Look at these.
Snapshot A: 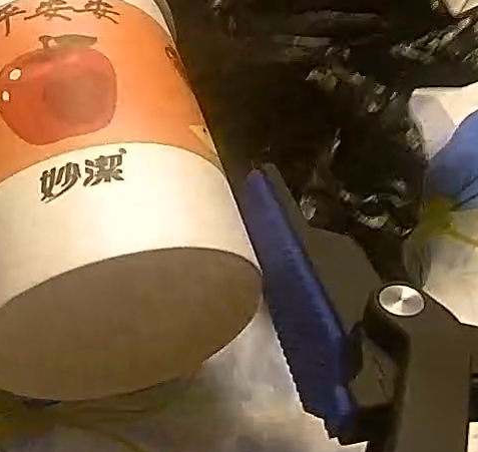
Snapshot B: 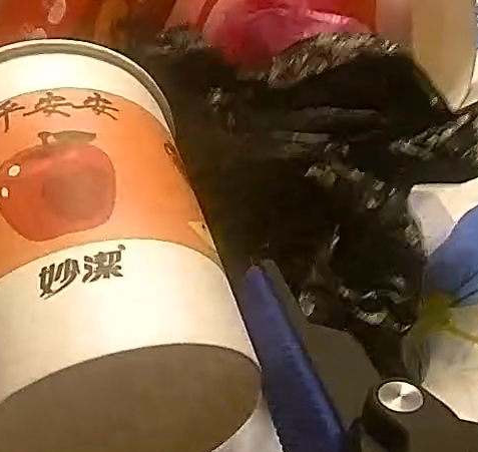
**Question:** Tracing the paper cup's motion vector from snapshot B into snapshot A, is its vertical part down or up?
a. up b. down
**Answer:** a

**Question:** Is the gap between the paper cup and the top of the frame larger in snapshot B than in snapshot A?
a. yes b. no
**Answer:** a

